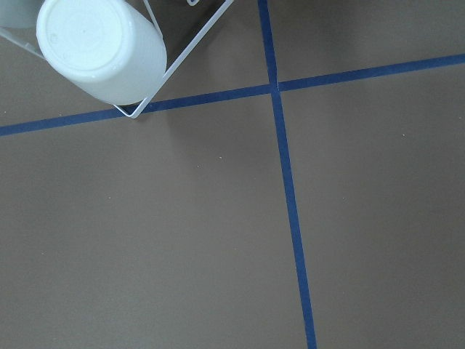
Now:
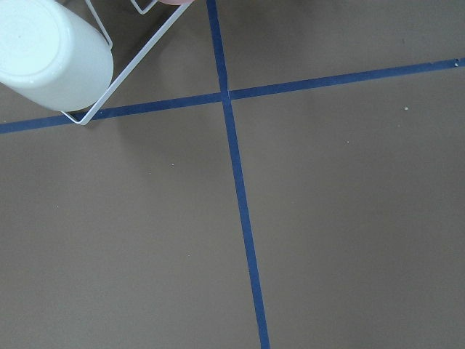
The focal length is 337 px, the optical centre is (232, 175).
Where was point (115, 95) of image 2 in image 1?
[164, 88]
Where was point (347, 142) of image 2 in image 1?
[403, 135]
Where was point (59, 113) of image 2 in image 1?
[112, 107]
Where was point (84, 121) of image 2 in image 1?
[135, 114]
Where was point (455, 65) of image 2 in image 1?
out of view
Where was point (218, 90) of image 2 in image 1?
[267, 82]
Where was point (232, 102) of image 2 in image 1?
[281, 93]
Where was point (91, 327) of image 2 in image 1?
[140, 315]
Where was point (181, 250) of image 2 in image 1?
[228, 243]
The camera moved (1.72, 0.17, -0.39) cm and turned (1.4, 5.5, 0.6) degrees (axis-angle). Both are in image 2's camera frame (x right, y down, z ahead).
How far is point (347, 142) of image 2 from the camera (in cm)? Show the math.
In image 1: (403, 135)
Lens distortion: small
Without the rotation = (403, 135) rotated by (-1.4, -5.5, -0.6) degrees = (363, 143)
Disparity in x = 363 - 347 = 16 px
Pixels from centre = 363 - 232 = 131 px
Depth = (focal length * move right - pixels from centre * move ahead) / disparity = (337 * 1.72 - 131 * (-0.39)) / 16 = (579.64 - (-51.09)) / 16 = 630.73 / 16 = 39.4 cm
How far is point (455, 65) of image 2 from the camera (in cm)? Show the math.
In image 1: out of view, so can't triangulate
Estimated depth: about 39.1 cm
